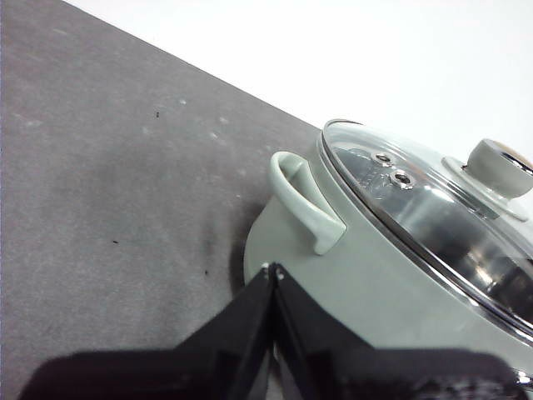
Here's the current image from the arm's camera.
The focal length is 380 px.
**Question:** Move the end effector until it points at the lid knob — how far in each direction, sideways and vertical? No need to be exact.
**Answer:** right: 15cm, up: 1cm

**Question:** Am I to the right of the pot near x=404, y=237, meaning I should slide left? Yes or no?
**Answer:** no

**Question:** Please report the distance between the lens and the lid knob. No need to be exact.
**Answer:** 25cm

